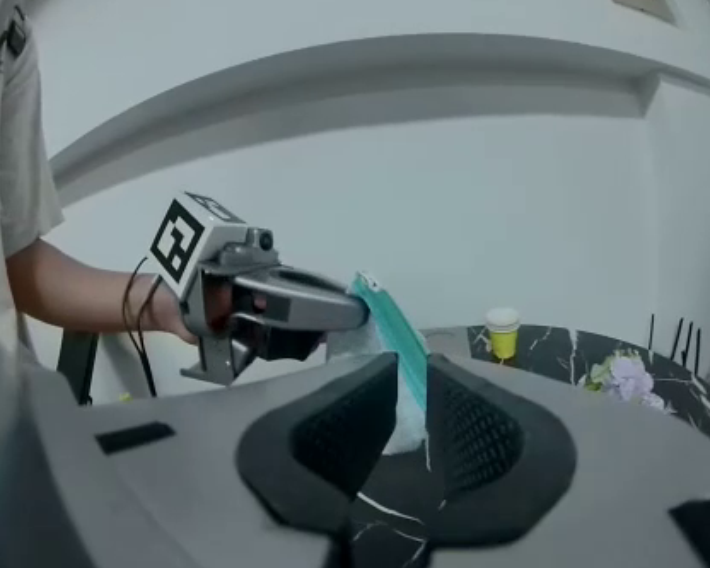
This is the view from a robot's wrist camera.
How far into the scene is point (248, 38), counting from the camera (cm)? Roughly 45cm.
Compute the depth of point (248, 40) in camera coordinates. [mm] It's roughly 453mm from the lens.
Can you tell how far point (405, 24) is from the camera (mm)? 389mm, roughly.
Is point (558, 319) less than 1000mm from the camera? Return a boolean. True
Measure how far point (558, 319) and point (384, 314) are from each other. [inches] Roughly 30in.
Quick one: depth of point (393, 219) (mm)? 660mm from the camera.
